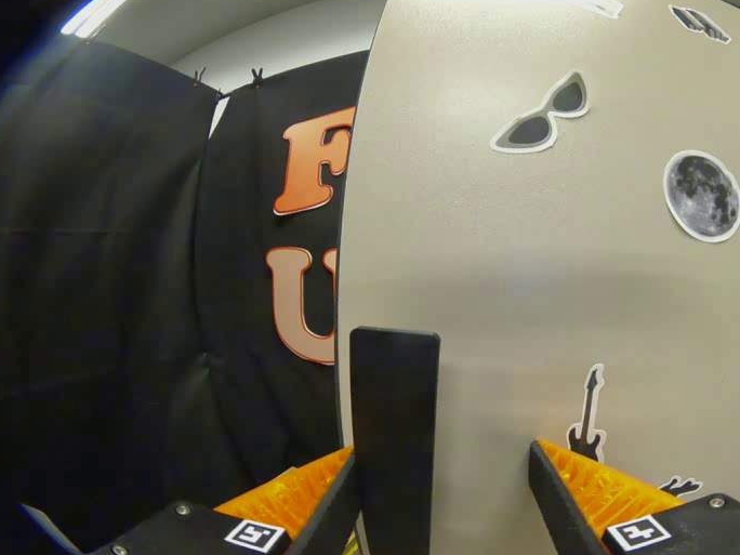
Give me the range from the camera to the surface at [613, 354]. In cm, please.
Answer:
Approx. 11.4 centimeters.
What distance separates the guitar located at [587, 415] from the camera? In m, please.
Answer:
Approx. 0.115 meters.
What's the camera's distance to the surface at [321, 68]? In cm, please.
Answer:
Approx. 93.8 centimeters.
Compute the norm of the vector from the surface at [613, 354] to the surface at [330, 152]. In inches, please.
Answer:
Approx. 37.0 inches.
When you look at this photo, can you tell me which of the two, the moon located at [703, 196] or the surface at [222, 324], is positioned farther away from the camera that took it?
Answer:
The surface at [222, 324].
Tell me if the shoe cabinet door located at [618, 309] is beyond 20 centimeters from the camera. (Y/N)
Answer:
N.
